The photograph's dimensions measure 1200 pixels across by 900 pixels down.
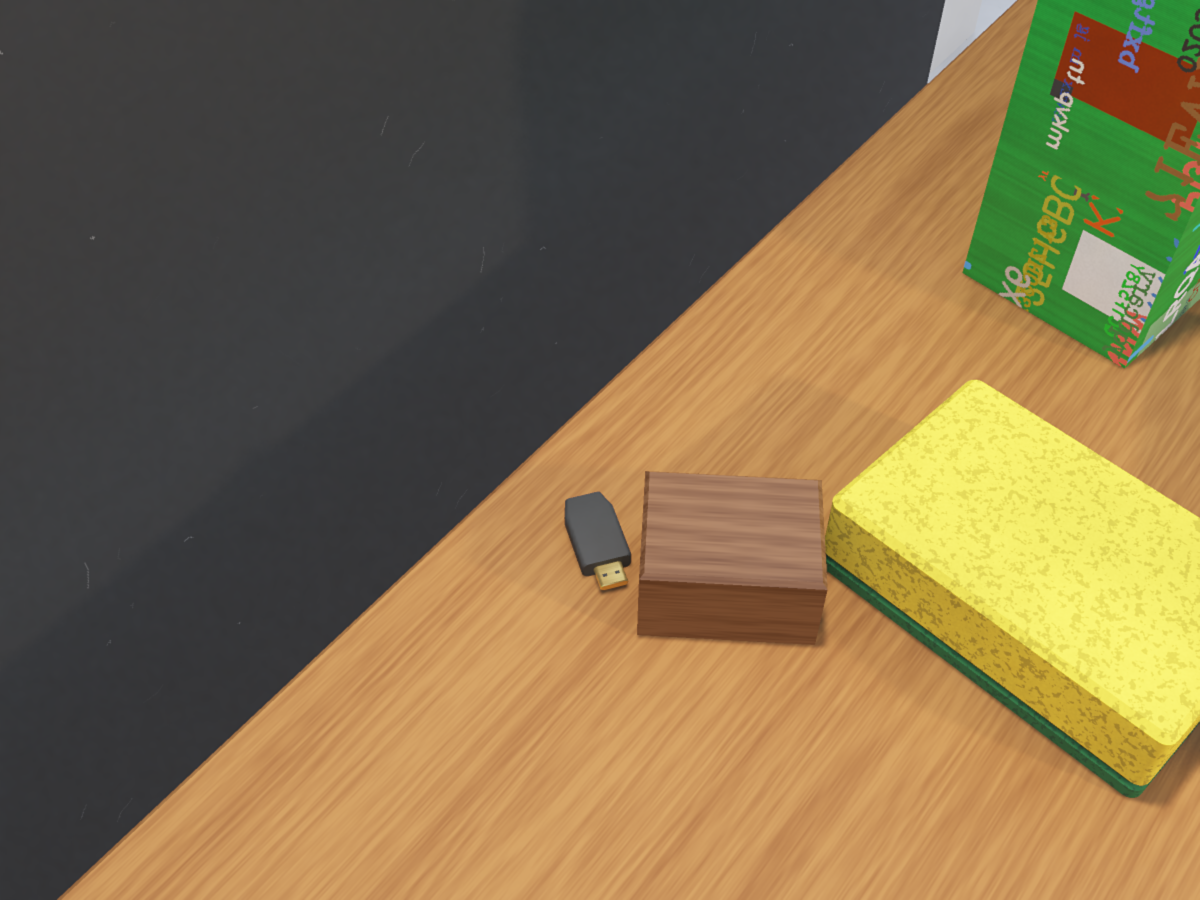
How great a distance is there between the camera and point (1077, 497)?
0.357 m

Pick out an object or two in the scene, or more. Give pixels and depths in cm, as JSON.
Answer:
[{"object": "block", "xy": [732, 558], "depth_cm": 34.6}]

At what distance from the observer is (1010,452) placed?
1.206 ft

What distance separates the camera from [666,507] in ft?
1.173

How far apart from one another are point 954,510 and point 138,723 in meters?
0.316

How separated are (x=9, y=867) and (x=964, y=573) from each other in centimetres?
35.5

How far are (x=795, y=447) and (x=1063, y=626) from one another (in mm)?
106

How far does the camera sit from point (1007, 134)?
414 millimetres

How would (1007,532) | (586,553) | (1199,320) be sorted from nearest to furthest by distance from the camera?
(1007,532) < (586,553) < (1199,320)

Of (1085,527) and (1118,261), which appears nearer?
(1085,527)

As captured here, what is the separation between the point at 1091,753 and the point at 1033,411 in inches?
4.83

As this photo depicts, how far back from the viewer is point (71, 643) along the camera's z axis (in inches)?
17.53

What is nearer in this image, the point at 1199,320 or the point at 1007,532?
the point at 1007,532

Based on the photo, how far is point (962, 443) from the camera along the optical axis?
0.370 metres

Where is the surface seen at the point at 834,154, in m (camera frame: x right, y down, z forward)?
(0.139, -0.175, 0.787)

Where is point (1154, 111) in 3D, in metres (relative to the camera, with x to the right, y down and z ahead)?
(0.156, -0.095, 0.372)

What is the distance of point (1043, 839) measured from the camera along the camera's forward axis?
32.7 cm

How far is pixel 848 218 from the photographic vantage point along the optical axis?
48.0 cm
